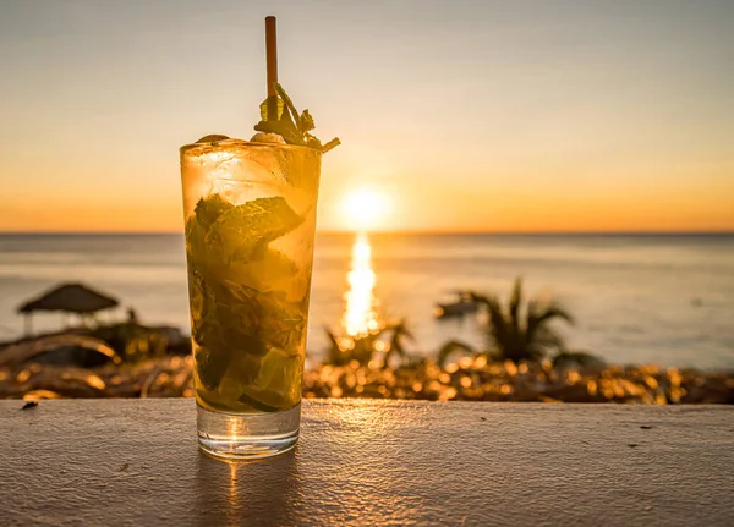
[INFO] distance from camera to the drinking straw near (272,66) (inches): 22
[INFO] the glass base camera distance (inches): 20
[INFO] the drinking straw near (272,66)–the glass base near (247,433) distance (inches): 9
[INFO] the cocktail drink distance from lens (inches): 20
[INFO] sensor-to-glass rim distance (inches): 20
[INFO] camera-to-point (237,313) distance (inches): 20
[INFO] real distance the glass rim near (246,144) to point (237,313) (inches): 4
